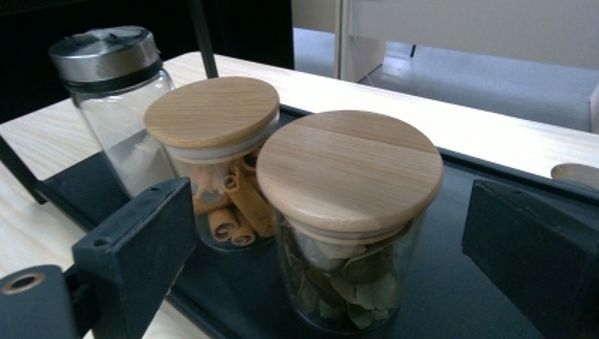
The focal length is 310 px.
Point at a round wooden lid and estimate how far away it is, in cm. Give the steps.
Position in the image: (215, 112)
Edge pixels: (145, 127), (278, 100)
Size in pixels = sqrt((278 - 145)^2 + (127 - 100)^2) = 136 px
True size: about 5.9 cm
Distance from the camera = focal length * true size / size in pixels = 310 * 5.9 / 136 = 13.4 cm
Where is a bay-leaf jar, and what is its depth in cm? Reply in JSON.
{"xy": [351, 170], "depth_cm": 10.0}
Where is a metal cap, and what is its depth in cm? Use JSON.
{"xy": [106, 54], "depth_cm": 14.6}
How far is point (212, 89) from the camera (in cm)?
15.5
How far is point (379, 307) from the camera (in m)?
0.13
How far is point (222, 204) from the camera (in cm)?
15.4
